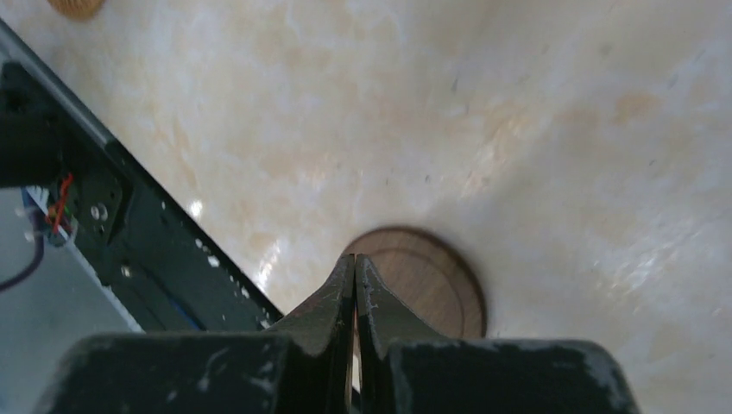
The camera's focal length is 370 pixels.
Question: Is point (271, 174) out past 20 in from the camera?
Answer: no

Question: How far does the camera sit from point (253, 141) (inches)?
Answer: around 9.4 in

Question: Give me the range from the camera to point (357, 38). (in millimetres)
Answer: around 195 mm

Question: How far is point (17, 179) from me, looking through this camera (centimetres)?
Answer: around 29.8 cm

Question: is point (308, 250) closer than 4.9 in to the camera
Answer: no

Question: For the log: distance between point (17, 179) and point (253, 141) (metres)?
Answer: around 0.219 m

